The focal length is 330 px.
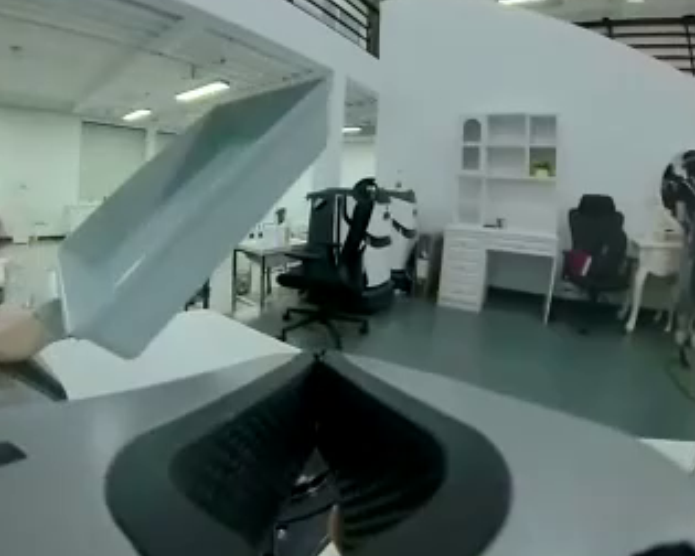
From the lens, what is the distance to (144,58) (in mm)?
2805

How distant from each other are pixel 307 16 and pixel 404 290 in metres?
2.904

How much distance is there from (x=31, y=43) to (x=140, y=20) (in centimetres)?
156.2

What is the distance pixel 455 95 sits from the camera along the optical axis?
3094 mm

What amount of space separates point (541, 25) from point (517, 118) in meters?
1.071

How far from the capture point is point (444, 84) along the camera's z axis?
3.123 m

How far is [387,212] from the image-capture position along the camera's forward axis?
115.43 inches

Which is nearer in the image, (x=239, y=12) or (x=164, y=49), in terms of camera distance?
(x=239, y=12)

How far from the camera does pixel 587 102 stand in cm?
248.1

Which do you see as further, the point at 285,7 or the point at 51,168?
the point at 51,168

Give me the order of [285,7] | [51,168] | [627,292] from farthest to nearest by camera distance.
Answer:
[51,168] > [627,292] > [285,7]

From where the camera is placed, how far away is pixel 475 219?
10.647 ft

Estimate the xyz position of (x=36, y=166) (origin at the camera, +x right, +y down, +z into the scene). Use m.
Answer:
(-5.502, -1.623, 4.217)

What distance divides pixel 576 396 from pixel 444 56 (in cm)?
338.7

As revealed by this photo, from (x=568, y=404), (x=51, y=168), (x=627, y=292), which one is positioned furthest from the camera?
(x=51, y=168)

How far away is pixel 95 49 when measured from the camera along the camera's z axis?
250.1cm

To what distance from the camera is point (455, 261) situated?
305.5 cm

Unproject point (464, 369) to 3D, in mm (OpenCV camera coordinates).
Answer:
(748, 608, 2148)

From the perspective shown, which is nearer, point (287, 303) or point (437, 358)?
point (437, 358)

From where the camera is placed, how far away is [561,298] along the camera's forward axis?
316.3cm

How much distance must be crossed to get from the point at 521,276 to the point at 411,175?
1597 millimetres

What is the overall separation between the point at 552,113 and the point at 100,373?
352.5 cm

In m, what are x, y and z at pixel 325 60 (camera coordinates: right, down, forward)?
(-0.203, -2.142, 2.808)
